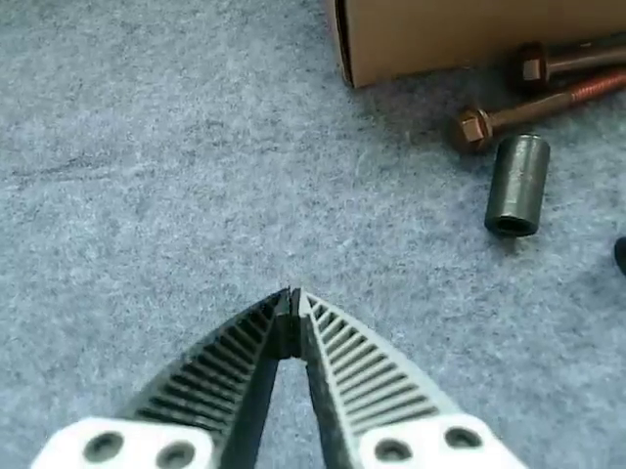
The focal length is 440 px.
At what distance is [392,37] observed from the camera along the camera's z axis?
0.164 meters

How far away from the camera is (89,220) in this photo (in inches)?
7.19

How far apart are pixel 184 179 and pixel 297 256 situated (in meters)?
0.059

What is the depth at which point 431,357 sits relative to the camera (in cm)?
14.6

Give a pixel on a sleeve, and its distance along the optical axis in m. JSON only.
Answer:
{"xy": [517, 185], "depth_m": 0.149}

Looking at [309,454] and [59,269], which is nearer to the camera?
[309,454]

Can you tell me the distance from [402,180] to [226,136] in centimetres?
7.6

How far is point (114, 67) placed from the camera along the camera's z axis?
0.210m

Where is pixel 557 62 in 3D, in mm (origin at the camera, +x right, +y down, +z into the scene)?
(94, -62, 165)

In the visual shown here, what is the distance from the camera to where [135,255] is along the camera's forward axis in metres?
0.174

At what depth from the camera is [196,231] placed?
0.174m

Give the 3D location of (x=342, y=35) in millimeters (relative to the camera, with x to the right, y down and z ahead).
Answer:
(14, -72, 166)

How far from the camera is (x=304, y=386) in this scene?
0.483ft

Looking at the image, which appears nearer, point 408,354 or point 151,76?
point 408,354

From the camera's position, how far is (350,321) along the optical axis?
10.9 centimetres

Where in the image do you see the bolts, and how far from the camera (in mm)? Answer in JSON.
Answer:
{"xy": [533, 109], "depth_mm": 164}

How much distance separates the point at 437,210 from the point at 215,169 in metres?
0.090

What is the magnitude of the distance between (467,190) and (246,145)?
0.089 meters
